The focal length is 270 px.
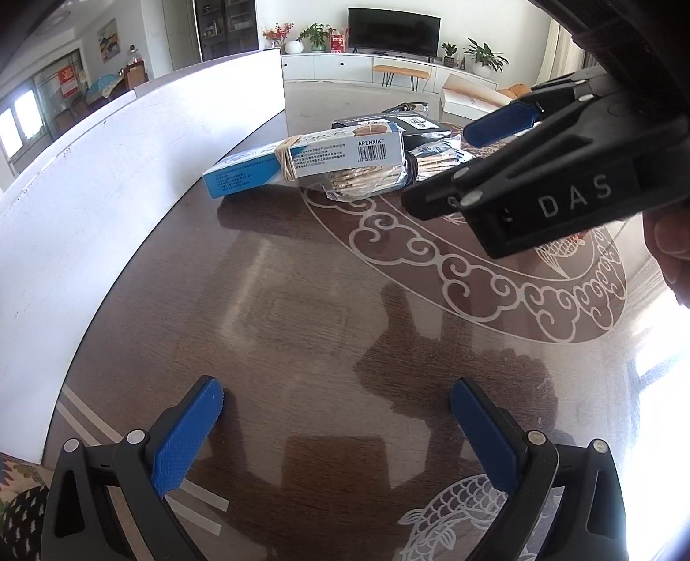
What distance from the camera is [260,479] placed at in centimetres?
8.6

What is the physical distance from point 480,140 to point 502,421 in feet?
0.53

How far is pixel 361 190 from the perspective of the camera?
18.7cm

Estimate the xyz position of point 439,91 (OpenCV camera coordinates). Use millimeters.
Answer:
(932, -1873, 2077)

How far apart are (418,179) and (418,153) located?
21mm

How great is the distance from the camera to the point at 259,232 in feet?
0.56

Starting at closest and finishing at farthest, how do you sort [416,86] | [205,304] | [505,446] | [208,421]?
[505,446], [208,421], [205,304], [416,86]

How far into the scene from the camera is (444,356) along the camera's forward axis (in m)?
0.12

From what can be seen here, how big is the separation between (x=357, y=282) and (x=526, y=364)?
0.11 metres

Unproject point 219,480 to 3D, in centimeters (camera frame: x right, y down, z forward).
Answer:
(-5.3, 8.4, 8.3)

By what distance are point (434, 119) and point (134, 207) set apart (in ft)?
1.27

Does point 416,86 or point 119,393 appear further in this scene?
point 416,86

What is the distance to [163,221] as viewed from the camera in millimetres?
183

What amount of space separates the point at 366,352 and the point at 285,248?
0.08 metres

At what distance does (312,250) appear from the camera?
0.16 meters

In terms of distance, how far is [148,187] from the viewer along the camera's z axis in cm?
15.8

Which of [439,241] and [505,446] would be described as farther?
[439,241]

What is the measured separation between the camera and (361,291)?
0.14 metres

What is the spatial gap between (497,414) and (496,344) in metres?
0.06

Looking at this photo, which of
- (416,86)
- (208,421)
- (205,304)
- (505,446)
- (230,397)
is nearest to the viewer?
(505,446)

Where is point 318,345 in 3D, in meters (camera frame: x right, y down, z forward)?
(-0.013, 0.031, 0.125)

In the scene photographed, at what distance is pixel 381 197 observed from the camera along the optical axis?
7.77 inches
